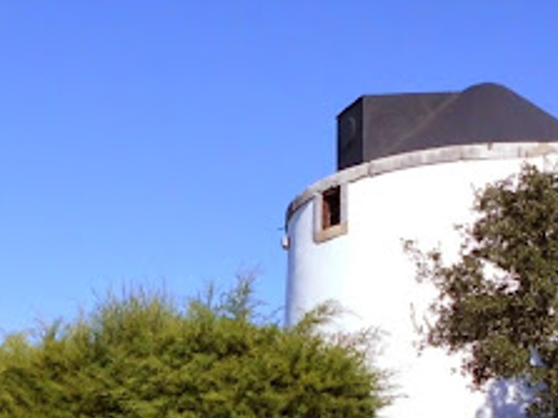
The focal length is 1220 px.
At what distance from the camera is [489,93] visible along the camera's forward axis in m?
22.8

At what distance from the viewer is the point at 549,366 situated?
11708mm

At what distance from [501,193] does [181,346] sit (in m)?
3.51

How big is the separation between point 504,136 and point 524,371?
412 inches

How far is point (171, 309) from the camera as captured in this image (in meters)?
12.8

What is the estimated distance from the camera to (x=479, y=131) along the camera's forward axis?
21.8m

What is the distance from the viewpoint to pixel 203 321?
12238mm

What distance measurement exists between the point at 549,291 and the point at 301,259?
10.6 meters

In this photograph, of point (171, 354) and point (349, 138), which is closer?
point (171, 354)

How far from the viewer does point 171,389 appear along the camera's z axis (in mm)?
11907

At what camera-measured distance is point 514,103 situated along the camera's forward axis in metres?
22.4

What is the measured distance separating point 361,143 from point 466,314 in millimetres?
11616

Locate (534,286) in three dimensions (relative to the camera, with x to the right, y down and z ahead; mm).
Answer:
(2378, 732, 11617)

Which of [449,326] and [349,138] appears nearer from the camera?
[449,326]

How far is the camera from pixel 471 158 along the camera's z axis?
63.3 feet

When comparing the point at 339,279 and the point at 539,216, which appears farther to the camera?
the point at 339,279

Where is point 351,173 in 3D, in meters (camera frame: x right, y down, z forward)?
(1.22, -0.59, 20.88)

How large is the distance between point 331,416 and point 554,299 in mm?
2387

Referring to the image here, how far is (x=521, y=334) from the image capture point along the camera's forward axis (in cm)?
1178

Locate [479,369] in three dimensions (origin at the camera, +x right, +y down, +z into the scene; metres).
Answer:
(1.95, 1.57, 12.08)

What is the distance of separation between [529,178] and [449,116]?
10.3m
